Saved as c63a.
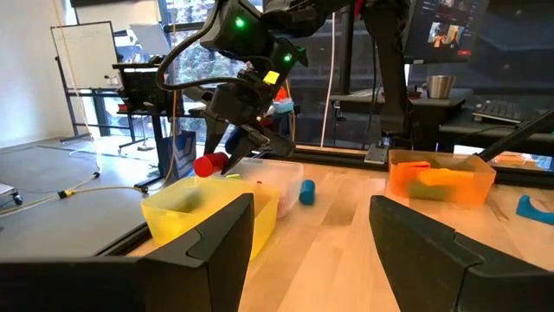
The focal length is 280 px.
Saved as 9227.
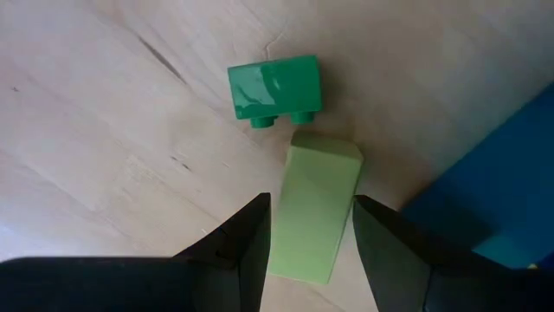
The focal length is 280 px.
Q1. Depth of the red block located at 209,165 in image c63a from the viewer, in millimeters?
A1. About 394 mm.

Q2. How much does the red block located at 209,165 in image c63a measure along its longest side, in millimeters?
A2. It measures roughly 54 mm.

